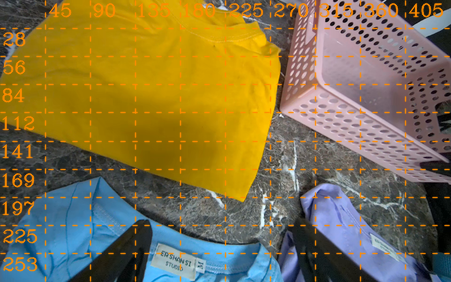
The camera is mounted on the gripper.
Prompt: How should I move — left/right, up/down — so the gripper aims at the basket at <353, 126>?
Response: 18.1 centimeters to the right / 0.2 centimeters up

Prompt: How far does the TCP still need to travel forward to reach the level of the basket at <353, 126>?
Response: 13.7 centimeters

